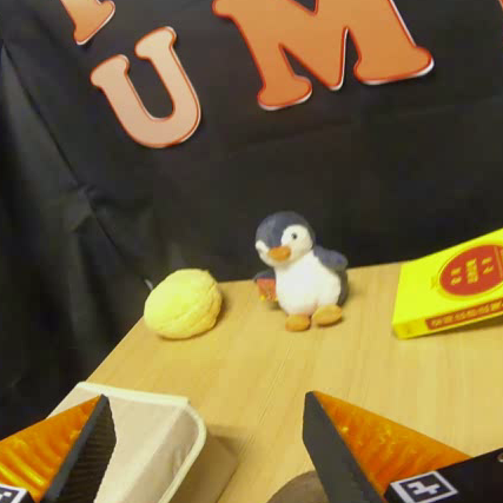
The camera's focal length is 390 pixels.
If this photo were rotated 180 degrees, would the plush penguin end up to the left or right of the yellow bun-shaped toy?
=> left
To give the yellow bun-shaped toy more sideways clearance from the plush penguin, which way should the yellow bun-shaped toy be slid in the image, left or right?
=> left
